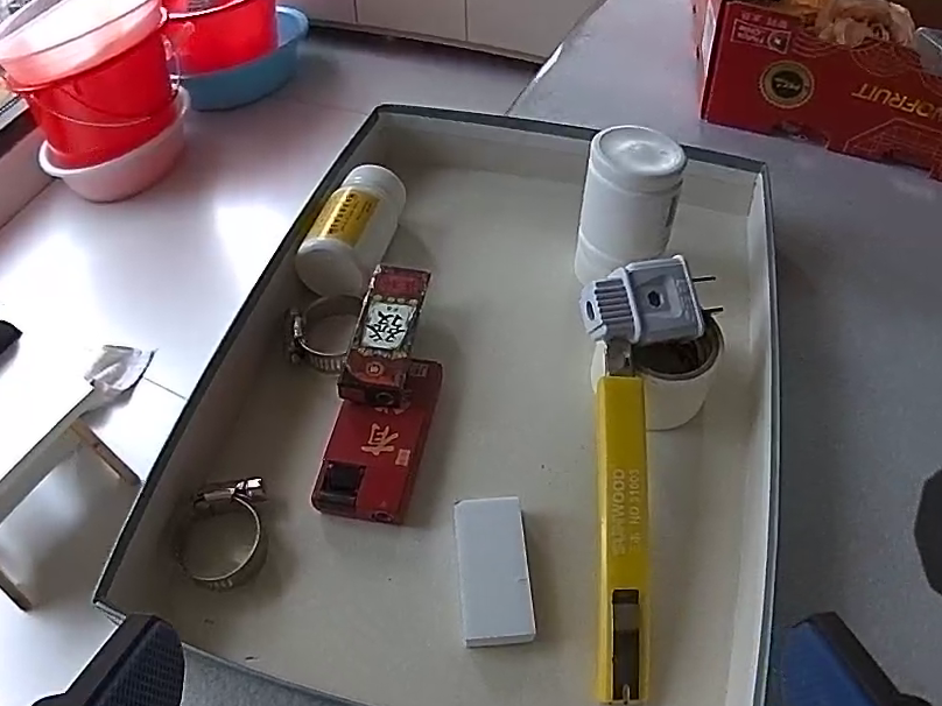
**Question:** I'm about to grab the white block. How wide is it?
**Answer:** 24 mm

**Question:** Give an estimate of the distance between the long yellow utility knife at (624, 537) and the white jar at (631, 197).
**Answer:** 130 mm

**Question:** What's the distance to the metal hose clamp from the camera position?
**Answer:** 246 mm

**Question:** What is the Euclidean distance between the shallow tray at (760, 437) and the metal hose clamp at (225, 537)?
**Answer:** 201 mm

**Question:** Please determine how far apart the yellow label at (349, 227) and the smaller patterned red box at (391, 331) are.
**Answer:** 55 mm

